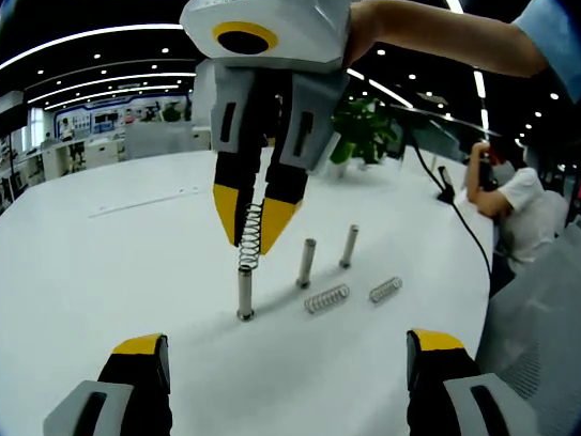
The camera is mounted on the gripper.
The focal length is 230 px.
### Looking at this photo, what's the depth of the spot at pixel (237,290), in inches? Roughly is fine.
9

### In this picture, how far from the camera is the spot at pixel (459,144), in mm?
4198

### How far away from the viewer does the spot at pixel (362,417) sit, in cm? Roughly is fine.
12

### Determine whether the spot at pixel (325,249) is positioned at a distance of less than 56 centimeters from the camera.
yes

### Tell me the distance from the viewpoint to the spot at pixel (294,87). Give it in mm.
119

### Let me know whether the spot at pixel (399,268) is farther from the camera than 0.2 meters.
yes

